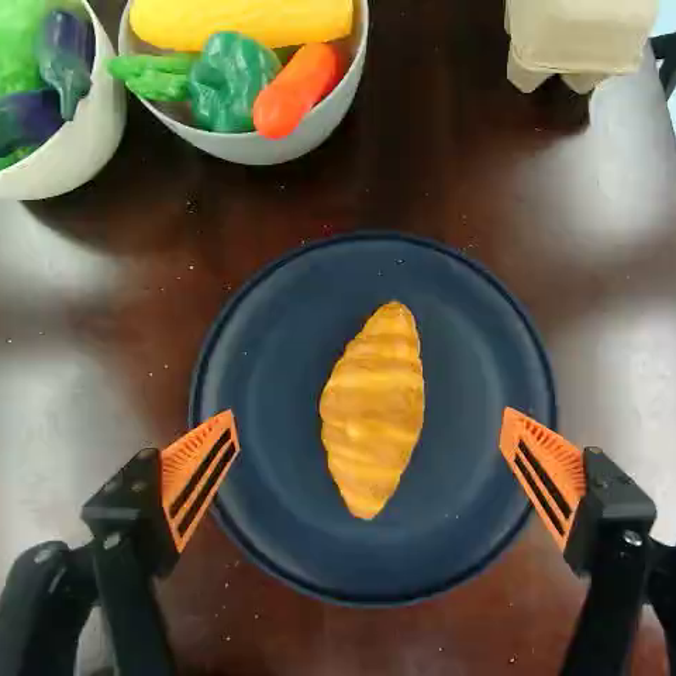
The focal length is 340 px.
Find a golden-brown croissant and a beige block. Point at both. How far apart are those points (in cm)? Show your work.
Golden-brown croissant: pixel (373, 409), depth ≈ 20.4 cm
Beige block: pixel (582, 35), depth ≈ 22.2 cm
Offset in the image plane ≈ 29.0 cm
Depth offset = 22.2 - 20.4 = 1.8 cm
Distance = sqrt(offset in the image plane^2 + depth offset^2) = sqrt(29.0^2 + 1.8^2) = 29.1 cm
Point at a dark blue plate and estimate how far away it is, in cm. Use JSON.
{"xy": [271, 347], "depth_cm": 24.7}
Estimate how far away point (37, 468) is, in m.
0.249
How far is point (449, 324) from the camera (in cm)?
25.0
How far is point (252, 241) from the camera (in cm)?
26.6
